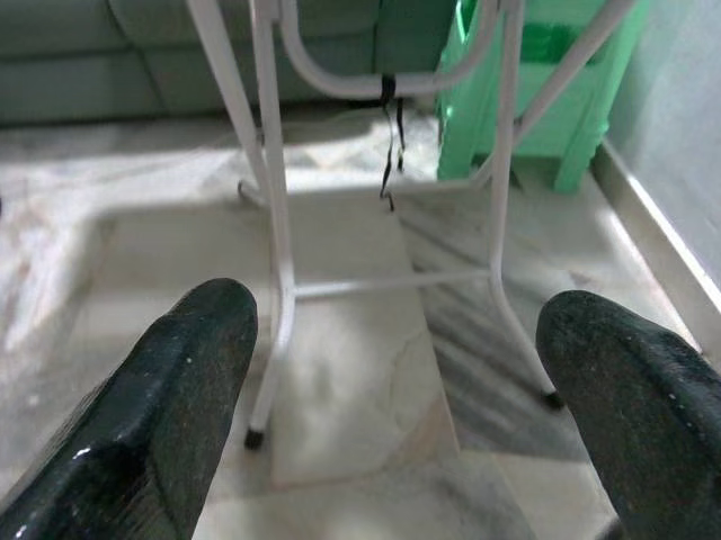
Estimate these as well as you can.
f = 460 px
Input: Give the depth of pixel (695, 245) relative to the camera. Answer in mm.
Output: 860
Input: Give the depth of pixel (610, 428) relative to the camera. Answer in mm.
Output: 77
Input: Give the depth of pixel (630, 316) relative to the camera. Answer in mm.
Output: 82
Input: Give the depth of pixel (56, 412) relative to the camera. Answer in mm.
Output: 760
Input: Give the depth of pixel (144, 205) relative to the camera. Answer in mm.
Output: 1056
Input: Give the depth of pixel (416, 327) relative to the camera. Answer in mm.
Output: 857
